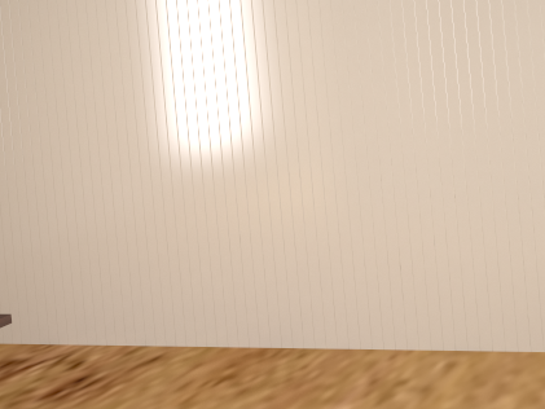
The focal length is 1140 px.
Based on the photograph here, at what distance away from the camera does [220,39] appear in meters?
4.88

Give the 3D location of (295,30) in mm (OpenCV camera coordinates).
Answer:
(96, -724, 4733)

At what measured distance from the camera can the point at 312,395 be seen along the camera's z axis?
4314mm

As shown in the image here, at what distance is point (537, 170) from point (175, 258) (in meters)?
1.66

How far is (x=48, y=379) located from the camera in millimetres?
4889

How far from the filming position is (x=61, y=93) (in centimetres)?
524

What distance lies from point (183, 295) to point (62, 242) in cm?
64

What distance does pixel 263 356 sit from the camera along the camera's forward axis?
490cm

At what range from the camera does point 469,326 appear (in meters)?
4.64

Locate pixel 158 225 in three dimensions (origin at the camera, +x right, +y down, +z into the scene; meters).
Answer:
(-0.50, 0.09, 5.15)

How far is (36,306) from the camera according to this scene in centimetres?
548

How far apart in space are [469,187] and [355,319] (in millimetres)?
753

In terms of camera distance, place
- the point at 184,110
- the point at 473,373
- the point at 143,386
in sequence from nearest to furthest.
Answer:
the point at 473,373 → the point at 143,386 → the point at 184,110

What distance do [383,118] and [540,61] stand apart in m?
0.68

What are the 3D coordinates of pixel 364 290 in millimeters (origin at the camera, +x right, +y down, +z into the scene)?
(382, 351, 4800)

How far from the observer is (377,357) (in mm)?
4704

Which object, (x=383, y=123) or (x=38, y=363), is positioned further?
(x=38, y=363)

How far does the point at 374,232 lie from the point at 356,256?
0.44ft

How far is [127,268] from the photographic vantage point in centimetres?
525

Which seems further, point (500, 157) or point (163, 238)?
point (163, 238)

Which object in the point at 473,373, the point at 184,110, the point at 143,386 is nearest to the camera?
the point at 473,373

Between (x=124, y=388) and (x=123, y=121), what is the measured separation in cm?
119
